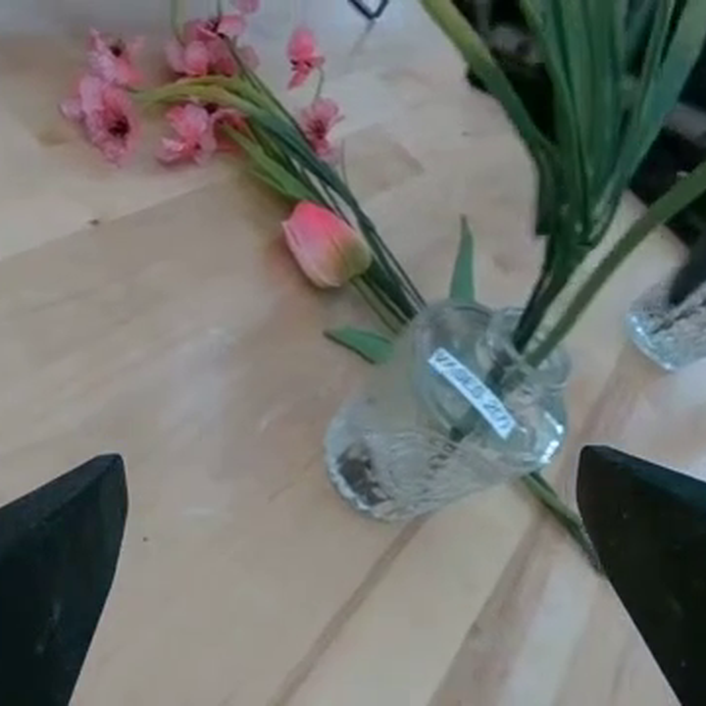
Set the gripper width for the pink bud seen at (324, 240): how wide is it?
44 millimeters
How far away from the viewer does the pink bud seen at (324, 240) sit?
313 millimeters
